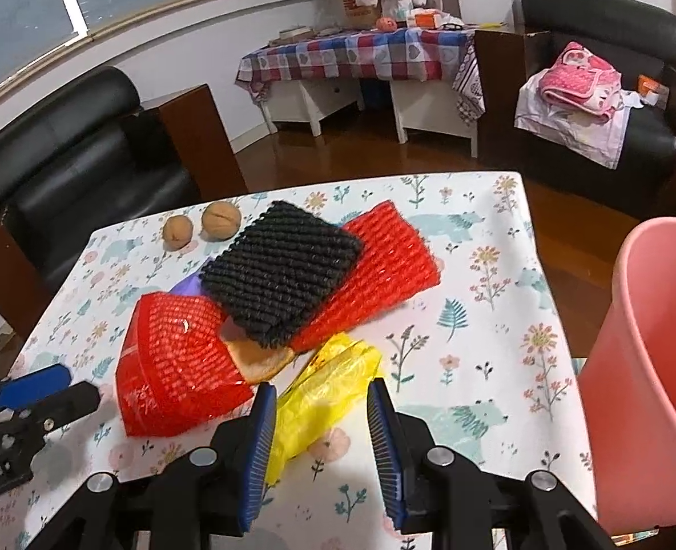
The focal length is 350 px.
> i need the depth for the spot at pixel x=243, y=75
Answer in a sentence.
The spot at pixel x=243, y=75 appears at a camera distance of 172.9 cm.
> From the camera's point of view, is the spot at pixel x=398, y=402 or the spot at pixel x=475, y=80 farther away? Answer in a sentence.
Seen from the camera, of the spot at pixel x=475, y=80 and the spot at pixel x=398, y=402 the further one is the spot at pixel x=475, y=80.
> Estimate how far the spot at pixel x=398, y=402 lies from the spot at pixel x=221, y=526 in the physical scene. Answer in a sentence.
In the real scene, the spot at pixel x=221, y=526 and the spot at pixel x=398, y=402 are separated by 13.8 cm, point to point.
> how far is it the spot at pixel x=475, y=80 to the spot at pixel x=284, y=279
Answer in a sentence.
Between the spot at pixel x=475, y=80 and the spot at pixel x=284, y=279, the distance is 120.7 cm.
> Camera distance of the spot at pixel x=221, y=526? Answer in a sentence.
The depth at the spot at pixel x=221, y=526 is 5.9 cm.
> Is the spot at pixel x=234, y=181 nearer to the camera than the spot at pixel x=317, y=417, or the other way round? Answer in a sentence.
Comparing how far the spot at pixel x=317, y=417 and the spot at pixel x=234, y=181 are from the camera, the nearer is the spot at pixel x=317, y=417.
